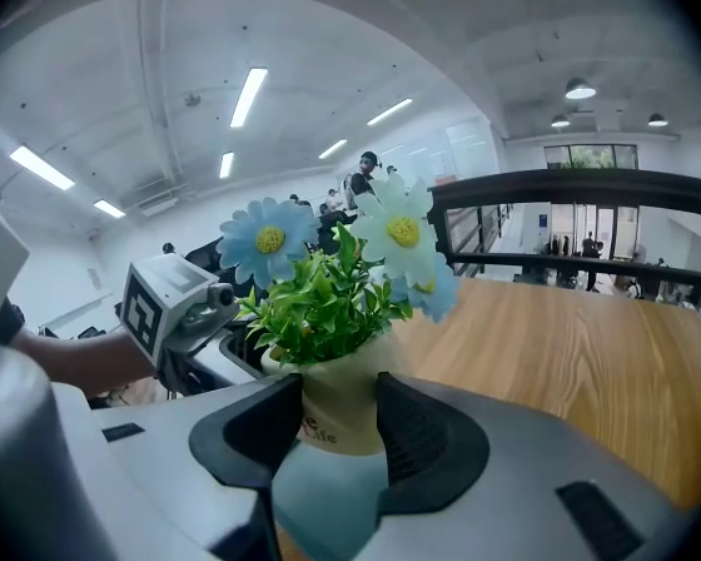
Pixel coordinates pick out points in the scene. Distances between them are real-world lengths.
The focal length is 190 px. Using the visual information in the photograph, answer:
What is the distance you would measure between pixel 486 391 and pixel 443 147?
5.079 meters

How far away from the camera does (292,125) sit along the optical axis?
12.640 ft

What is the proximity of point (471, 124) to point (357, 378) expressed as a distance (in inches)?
202.51

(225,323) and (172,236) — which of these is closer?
(225,323)

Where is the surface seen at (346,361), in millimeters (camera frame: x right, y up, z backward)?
(-2, -44, -97)

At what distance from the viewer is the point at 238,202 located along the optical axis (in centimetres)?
465.0

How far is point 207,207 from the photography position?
4.172m

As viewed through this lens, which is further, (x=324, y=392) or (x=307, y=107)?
(x=307, y=107)

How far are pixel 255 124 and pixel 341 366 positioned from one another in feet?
16.893

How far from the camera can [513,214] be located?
3.030 meters

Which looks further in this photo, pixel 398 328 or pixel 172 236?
pixel 172 236

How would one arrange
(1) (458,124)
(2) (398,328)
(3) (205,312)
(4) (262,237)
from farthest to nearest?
(1) (458,124), (2) (398,328), (3) (205,312), (4) (262,237)

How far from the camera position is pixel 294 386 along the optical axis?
90 mm

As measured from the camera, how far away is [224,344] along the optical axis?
0.447 ft

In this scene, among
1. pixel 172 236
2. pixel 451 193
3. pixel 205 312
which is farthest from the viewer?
pixel 172 236

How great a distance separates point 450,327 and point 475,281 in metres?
0.206

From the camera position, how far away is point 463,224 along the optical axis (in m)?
1.221

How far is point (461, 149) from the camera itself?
3.398 metres

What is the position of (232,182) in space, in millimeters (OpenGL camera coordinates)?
(-3278, 2761, -4417)

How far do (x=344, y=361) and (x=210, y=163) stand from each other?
5874mm

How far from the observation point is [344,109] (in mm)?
3823

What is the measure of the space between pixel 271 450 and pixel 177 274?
170mm

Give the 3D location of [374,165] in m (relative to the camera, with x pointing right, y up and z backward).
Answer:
(0.298, 1.367, -2.062)
